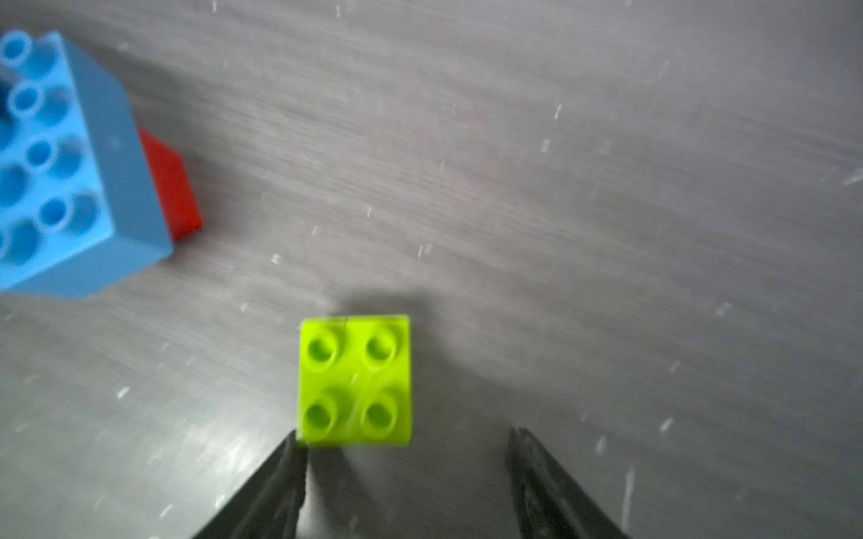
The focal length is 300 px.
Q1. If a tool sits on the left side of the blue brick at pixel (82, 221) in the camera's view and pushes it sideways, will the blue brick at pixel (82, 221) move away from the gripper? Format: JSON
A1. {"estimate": "no"}

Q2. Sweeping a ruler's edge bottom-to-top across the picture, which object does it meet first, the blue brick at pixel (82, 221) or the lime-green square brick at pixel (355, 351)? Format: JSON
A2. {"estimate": "the lime-green square brick"}

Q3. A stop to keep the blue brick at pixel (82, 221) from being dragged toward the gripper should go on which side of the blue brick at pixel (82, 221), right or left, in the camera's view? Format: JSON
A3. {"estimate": "right"}

